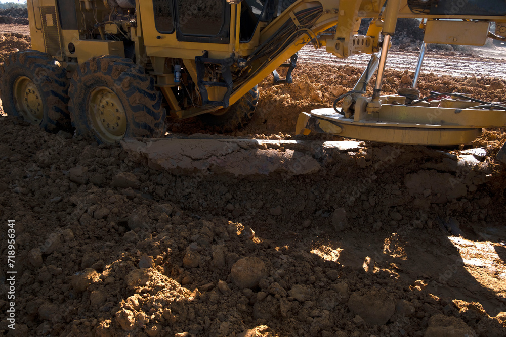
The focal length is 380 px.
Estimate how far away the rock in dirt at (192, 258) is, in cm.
288.9
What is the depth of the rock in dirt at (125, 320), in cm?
231.2
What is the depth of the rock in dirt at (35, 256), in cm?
289.3
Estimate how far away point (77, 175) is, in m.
4.105
